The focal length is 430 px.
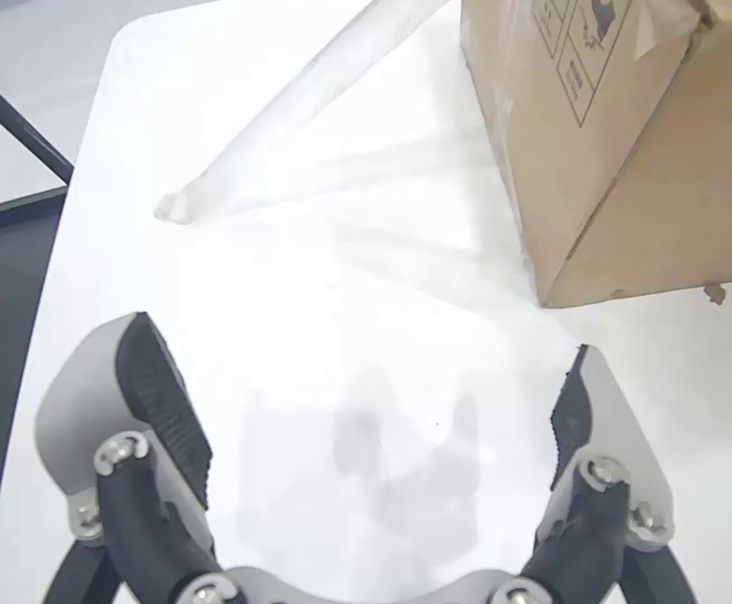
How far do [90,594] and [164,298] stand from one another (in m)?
0.229

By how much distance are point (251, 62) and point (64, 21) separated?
1871mm

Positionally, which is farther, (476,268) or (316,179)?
(316,179)

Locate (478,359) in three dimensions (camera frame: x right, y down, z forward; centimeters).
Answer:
(6.2, 3.2, 23.5)

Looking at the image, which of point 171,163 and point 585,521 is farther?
point 171,163

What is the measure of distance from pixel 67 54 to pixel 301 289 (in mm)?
1853

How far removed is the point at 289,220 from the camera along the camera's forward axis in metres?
0.291

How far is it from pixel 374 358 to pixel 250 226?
12.9 centimetres

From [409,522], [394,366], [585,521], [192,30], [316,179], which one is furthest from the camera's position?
[192,30]

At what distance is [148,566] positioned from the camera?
6.2cm

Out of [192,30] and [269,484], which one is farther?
[192,30]

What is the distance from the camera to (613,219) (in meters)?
0.168

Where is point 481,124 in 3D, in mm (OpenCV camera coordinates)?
(81, -124, 304)

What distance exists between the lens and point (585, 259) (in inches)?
7.71

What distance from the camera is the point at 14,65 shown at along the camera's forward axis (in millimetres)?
1536

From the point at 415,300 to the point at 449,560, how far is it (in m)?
0.137

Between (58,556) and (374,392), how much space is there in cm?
19.8

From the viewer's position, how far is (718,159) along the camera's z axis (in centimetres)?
14.1

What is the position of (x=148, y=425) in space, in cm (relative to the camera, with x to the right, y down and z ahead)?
(-4.4, 2.5, 8.4)

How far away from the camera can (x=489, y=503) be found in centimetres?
20.3

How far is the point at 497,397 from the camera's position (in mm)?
224

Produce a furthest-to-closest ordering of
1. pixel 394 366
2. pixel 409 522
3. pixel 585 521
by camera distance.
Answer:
pixel 394 366, pixel 409 522, pixel 585 521

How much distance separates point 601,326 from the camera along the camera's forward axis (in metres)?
0.233
